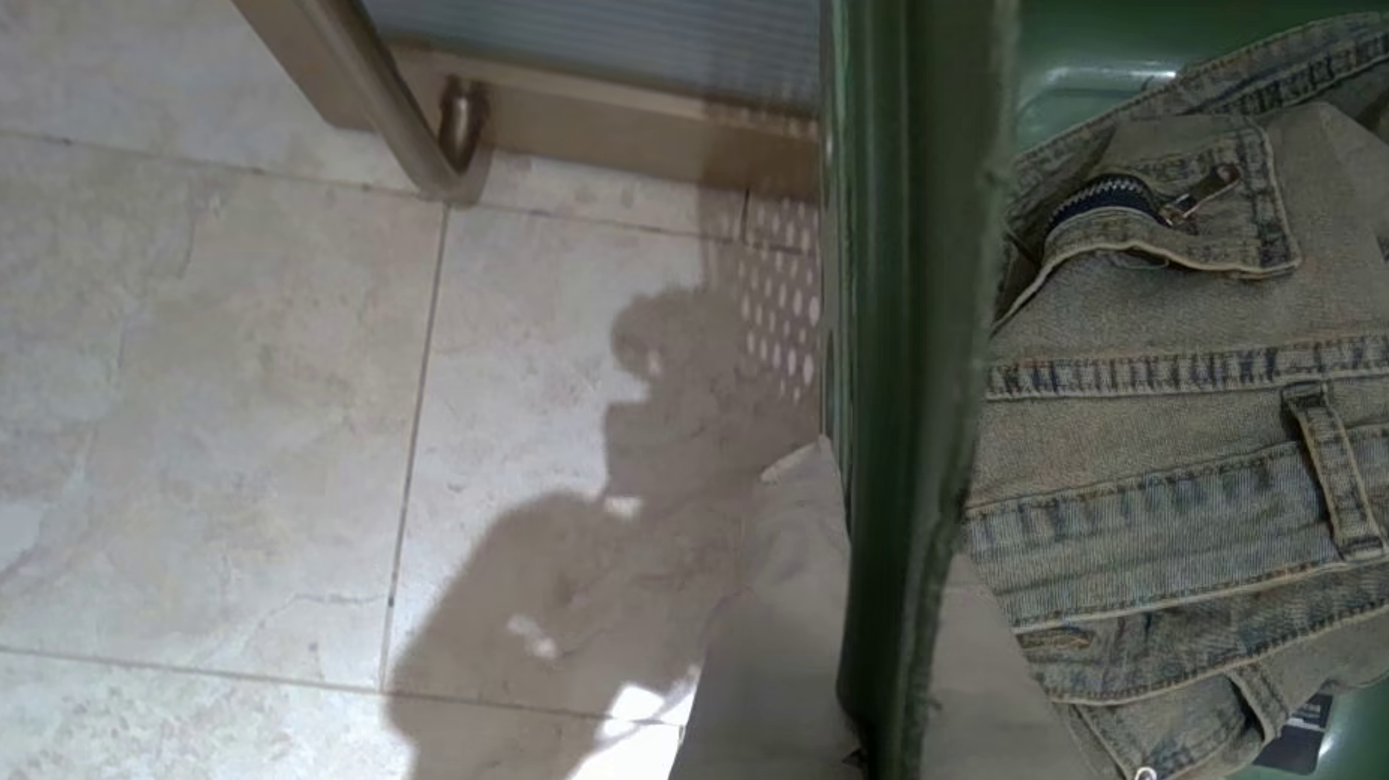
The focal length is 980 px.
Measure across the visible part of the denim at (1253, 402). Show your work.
Real span ≈ 22.6 cm
Opposite edges: (1114, 109), (1383, 674)
Span in the image = √((1383 - 1114)² + (674 - 109)²) = 626 px
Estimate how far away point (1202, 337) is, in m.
0.30
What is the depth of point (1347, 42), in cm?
35.3
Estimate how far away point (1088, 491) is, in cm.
29.7
